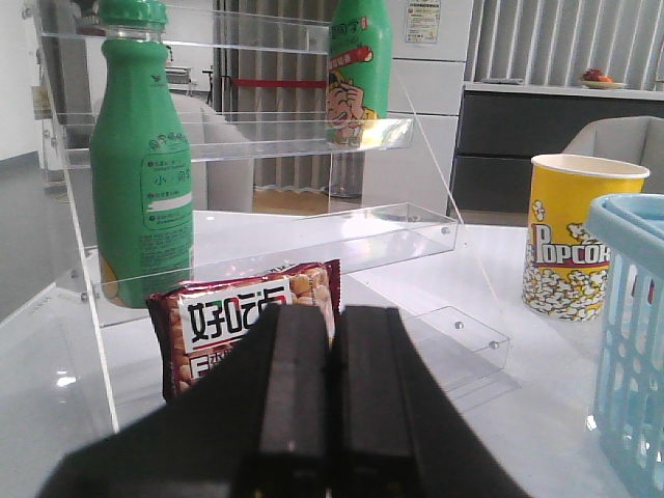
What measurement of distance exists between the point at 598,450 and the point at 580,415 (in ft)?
0.138

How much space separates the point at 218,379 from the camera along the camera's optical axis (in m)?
0.081

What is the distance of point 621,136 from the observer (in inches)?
65.00

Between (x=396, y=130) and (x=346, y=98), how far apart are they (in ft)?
0.210

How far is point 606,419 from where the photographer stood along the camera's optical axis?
0.383m

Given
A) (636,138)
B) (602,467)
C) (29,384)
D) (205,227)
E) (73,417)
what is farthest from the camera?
(636,138)

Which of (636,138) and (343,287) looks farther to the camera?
(636,138)

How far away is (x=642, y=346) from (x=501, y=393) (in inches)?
5.99

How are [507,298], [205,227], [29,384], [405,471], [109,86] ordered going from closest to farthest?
1. [405,471]
2. [109,86]
3. [29,384]
4. [507,298]
5. [205,227]

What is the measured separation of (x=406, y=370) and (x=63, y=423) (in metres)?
0.394

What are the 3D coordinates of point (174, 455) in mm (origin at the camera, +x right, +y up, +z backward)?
(-19, -28, -63)

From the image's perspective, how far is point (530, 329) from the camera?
0.568 meters

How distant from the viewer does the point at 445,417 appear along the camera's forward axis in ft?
0.251

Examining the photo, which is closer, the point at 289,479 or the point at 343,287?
the point at 289,479

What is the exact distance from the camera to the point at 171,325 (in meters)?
0.321

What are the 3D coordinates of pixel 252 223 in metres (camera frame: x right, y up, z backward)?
(-0.143, 0.004, -0.905)

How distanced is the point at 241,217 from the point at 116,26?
627 millimetres

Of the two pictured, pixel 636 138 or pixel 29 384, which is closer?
pixel 29 384

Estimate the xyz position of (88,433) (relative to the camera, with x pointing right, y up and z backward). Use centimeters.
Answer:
(-18.3, -15.5, -38.4)

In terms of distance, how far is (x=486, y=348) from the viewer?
1.690 ft

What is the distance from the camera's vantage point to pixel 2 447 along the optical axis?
0.365 metres

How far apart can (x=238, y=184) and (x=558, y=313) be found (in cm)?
127.1

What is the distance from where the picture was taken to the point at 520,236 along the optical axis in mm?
886
